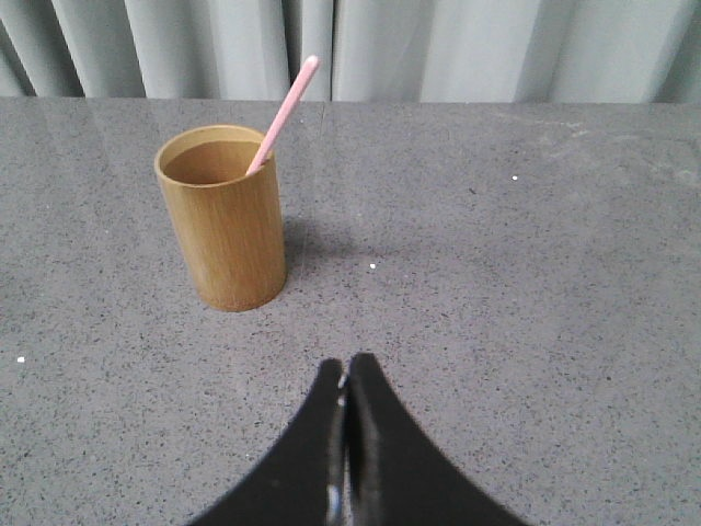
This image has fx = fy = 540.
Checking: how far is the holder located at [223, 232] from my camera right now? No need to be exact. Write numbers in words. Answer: thirty-eight centimetres
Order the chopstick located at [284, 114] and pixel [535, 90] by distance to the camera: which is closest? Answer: the chopstick located at [284, 114]
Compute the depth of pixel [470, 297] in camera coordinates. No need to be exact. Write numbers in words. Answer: forty-five centimetres
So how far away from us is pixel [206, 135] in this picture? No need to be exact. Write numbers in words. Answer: forty-one centimetres
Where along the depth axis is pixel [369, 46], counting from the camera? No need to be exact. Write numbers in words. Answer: sixty-six centimetres
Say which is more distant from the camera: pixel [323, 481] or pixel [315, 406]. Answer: pixel [315, 406]
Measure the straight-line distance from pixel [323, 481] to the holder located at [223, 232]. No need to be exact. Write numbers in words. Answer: thirty-two centimetres
